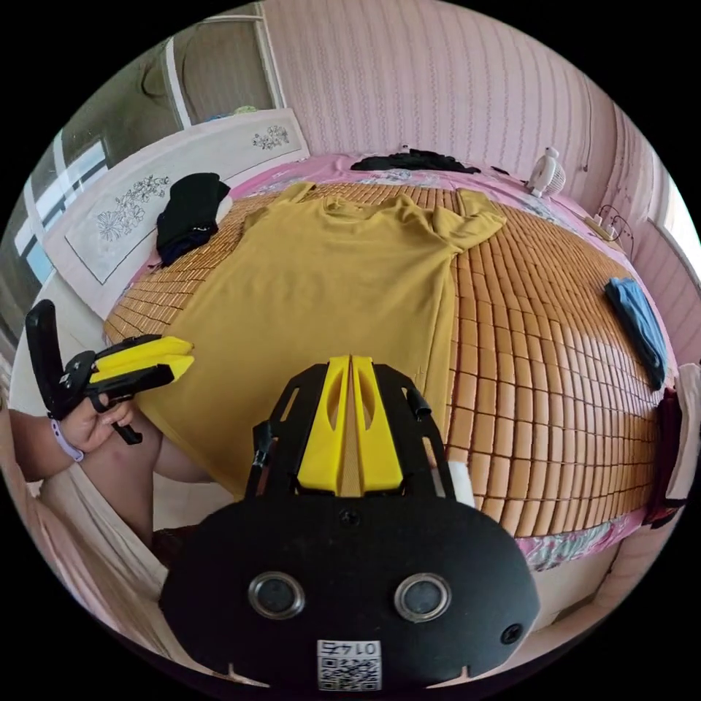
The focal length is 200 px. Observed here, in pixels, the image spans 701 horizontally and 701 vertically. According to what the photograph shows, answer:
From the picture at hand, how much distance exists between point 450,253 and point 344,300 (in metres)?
0.190

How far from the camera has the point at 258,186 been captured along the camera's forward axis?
0.827 meters

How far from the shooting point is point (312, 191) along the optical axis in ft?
1.923

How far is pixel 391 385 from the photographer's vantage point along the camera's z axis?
9.5 cm

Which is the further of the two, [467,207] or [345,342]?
[467,207]

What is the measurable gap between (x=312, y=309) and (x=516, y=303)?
30.5cm

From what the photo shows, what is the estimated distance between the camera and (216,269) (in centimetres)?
36.6

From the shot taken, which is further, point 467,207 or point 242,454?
point 467,207

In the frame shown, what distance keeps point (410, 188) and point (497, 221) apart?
1.071 ft

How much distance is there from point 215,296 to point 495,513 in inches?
19.82

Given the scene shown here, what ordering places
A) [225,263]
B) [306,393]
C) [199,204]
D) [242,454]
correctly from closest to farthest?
[306,393] < [242,454] < [225,263] < [199,204]

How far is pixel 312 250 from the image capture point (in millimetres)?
349

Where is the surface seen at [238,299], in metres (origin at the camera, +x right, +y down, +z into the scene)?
(-0.188, -0.096, 0.308)

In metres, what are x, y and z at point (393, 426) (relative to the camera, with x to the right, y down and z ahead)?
(0.017, 0.027, 0.076)

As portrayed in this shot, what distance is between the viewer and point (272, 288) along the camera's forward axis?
1.011 ft

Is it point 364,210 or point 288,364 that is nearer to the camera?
point 288,364

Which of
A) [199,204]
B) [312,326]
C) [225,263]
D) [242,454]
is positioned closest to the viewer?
[242,454]

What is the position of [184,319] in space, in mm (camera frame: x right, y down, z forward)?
(-310, -69, 307)

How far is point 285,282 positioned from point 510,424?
360mm

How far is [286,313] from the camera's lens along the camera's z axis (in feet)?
0.901

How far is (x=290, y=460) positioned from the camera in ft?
0.208

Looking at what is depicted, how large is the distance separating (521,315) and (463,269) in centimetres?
12.2

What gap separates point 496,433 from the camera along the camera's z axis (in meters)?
0.168
